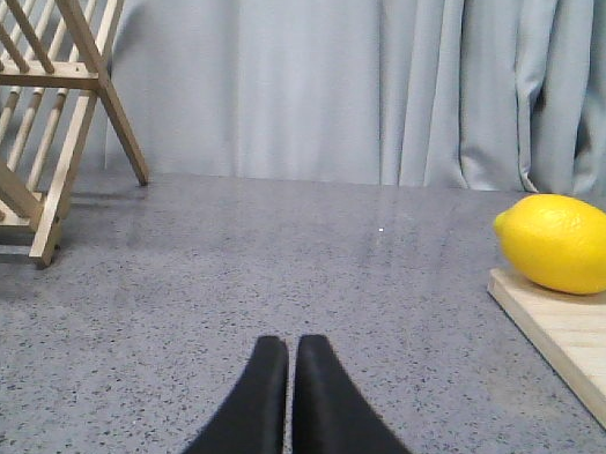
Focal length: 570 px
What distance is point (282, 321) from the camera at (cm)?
Roughly 38.0 cm.
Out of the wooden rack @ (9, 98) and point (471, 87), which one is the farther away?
Point (471, 87).
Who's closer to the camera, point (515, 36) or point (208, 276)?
Point (208, 276).
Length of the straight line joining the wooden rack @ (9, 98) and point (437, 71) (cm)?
Roughly 48.4 cm.
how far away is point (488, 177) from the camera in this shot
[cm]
Roughly 76.8 cm.
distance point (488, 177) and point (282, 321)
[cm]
Roughly 48.5 cm.
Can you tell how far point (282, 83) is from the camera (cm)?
Roughly 74.7 cm.
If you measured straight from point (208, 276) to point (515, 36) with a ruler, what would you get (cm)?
Roughly 49.0 cm.
